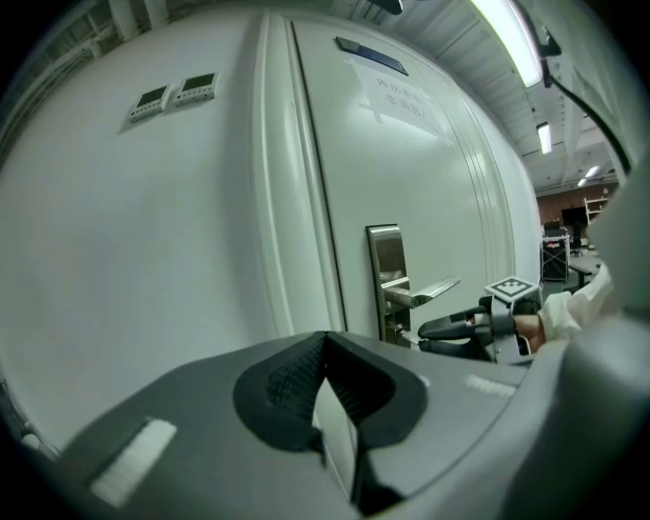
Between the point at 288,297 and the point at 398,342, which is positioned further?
the point at 398,342

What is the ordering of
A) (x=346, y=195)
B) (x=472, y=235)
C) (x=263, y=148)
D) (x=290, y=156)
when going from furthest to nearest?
(x=472, y=235)
(x=346, y=195)
(x=290, y=156)
(x=263, y=148)

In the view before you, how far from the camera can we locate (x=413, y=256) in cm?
29.3

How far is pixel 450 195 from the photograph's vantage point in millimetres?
347

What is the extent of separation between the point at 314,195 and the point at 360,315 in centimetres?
20.7

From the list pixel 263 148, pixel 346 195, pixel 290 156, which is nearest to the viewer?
pixel 263 148

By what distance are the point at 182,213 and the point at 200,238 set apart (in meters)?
0.05

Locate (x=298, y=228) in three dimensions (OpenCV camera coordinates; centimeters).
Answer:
(-3.6, -4.3, 21.6)

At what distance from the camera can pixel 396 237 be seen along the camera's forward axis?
268mm

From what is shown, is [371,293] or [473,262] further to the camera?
[473,262]

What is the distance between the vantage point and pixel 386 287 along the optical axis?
0.26 metres

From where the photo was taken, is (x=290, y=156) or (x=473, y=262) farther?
(x=473, y=262)

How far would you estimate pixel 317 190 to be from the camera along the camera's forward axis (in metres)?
0.23

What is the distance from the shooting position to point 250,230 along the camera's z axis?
0.675 ft

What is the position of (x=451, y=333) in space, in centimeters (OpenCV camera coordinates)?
(19.5, 11.4, 19.6)

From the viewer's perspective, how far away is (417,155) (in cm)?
30.9

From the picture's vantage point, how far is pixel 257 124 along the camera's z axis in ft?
0.60

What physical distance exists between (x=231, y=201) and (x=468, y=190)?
64.0 cm

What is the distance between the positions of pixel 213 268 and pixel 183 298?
63 millimetres

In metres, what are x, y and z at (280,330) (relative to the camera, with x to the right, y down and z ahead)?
(-0.058, 0.093, 0.198)

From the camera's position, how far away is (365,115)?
265mm

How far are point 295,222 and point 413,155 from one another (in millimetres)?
326

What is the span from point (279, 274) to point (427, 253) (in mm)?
298
